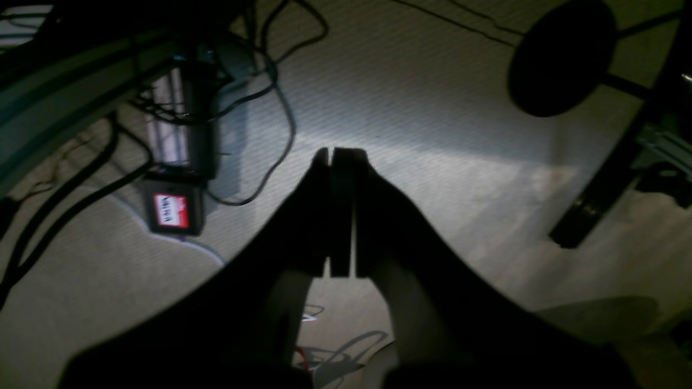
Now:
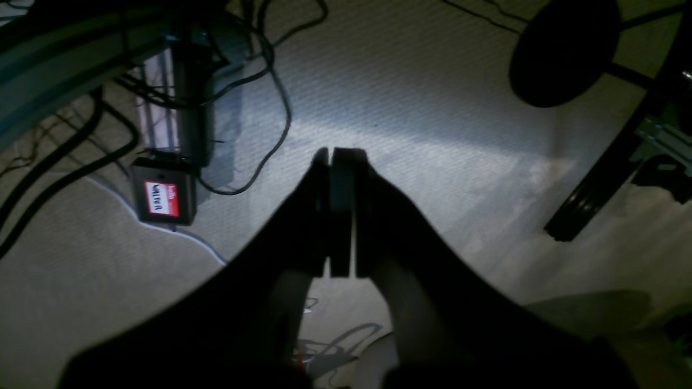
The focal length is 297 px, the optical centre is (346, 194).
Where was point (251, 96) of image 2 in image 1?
[256, 110]
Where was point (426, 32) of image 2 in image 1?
[426, 46]
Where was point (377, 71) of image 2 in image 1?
[378, 84]
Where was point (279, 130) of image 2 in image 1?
[284, 142]
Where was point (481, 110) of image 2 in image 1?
[482, 120]
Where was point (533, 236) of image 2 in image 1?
[538, 243]
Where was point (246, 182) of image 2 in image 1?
[253, 193]
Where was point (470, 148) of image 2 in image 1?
[471, 157]
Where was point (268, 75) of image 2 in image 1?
[272, 91]
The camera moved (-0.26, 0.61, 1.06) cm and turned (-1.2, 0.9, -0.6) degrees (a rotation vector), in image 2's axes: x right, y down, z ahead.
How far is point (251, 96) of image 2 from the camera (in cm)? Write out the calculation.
In image 1: (256, 110)
Lens distortion: small
Without the rotation = (256, 110) rotated by (1.2, -0.9, 0.6) degrees = (251, 102)
Disparity in y = 102 - 96 = 6 px, too small to triangulate
Estimated depth: about 47.9 cm
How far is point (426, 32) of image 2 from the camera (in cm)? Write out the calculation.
In image 1: (426, 46)
Lens distortion: small
Without the rotation = (426, 46) rotated by (1.2, -0.9, 0.6) degrees = (423, 40)
Disparity in y = 40 - 32 = 8 px, too small to triangulate
Estimated depth: about 45.6 cm
